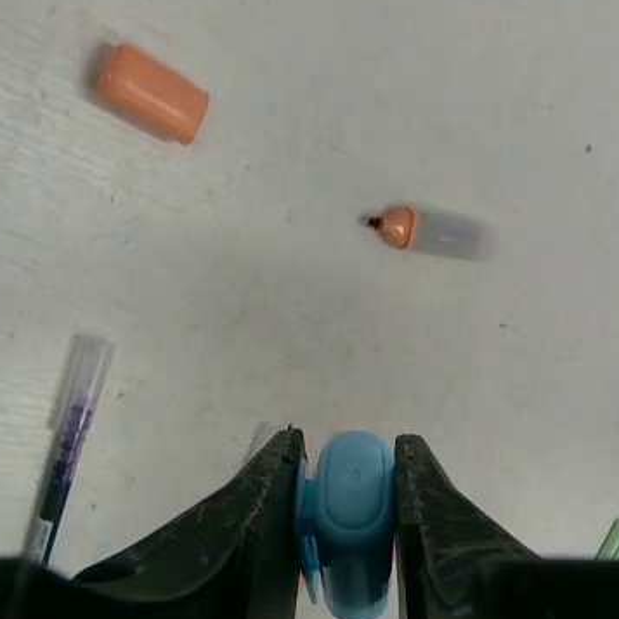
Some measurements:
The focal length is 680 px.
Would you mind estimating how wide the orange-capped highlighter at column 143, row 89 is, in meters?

I'd estimate 0.024 m.

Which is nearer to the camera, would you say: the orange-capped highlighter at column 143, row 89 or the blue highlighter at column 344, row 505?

The blue highlighter, it seems.

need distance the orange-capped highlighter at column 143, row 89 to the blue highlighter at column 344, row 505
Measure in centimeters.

21.2 cm or so.

